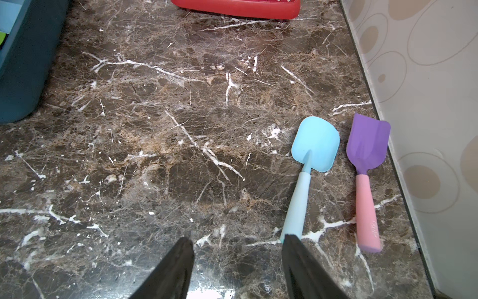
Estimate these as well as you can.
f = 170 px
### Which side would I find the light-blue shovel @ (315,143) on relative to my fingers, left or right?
right

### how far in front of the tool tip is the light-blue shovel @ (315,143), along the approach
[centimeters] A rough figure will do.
roughly 19 cm

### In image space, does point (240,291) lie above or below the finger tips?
below

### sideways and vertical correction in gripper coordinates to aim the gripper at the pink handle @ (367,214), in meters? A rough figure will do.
0.18 m to the right; 0.10 m down

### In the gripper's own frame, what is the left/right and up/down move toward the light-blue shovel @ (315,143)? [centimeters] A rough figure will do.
12 cm to the right; 3 cm down

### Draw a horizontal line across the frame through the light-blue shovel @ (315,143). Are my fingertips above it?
no

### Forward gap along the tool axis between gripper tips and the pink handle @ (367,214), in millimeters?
roughly 112 mm

